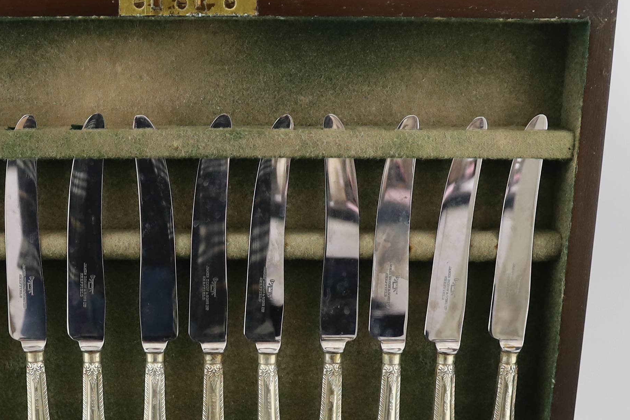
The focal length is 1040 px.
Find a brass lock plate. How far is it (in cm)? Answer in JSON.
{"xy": [188, 3], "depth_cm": 59.0}
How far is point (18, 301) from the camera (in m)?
0.626
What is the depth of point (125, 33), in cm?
62.5
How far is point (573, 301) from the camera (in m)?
0.625
